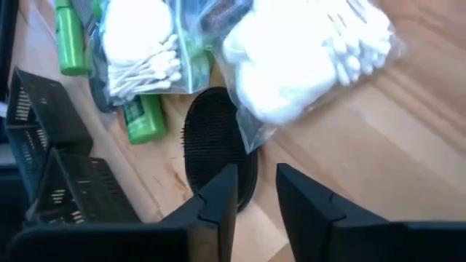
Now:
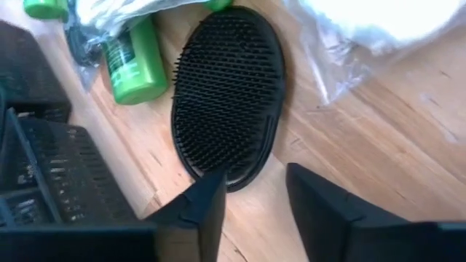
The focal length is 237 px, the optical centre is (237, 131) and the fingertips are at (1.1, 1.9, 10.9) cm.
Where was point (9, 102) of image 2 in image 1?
[50, 143]
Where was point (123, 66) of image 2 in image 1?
[136, 119]
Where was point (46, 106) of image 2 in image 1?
[75, 143]
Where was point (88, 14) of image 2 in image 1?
[114, 89]
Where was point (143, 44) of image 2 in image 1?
[149, 106]
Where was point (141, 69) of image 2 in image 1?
[148, 122]
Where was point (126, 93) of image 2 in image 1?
[138, 137]
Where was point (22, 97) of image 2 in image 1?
[59, 138]
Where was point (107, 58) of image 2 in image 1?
[124, 113]
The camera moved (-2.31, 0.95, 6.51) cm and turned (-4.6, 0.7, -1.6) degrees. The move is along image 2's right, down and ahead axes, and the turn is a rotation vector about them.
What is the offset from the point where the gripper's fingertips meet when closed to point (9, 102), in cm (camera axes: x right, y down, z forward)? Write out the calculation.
Match in image 1: (50, 143)
Lens distortion: small
With the camera's turn undone = (50, 143) rotated by (4.6, -0.7, 1.6) degrees = (45, 119)
Shift in x = 45 - 9 = 36 px
Pixels from centre = 45 - 237 = -192 px
Depth = (focal length * move right - pixels from centre * move ahead) / shift = (237 * (-2.31) - (-192) * 6.51) / 36 = (-547.47 - (-1249.92)) / 36 = 702.45 / 36 = 19.5 cm
Right of the camera ~ -19.0 cm
Down from the camera ~ -2.4 cm
From the fingertips = (right, down, depth) - fingertips = (-19.0, -2.4, 19.5) - (1.1, 1.9, 10.9) = (-20.1, -4.3, 8.6) cm
Between the fingers? no
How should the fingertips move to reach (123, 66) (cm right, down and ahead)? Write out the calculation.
Match in image 1: (136, 119)
Lens distortion: small
With the camera's turn undone = (136, 119) rotated by (4.6, -0.7, 1.6) degrees = (132, 97)
Shift in y = 97 - 66 = 31 px
Pixels from centre = 97 - 131 = -34 px
Depth = (focal length * move down - pixels from centre * move ahead) / shift = (237 * 0.95 - (-34) * 6.51) / 31 = (225.15 - (-221.34)) / 31 = 446.49 / 31 = 14.4 cm
Right of the camera = (x - centre x) * depth / focal length = (123 - 237) * 14.4 / 237 = -6.9 cm
Down from the camera = (y - centre y) * depth / focal length = (66 - 131) * 14.4 / 237 = -3.9 cm
From the fingertips = (right, down, depth) - fingertips = (-6.9, -3.9, 14.4) - (1.1, 1.9, 10.9) = (-8.0, -5.8, 3.5) cm
Between the fingers? no
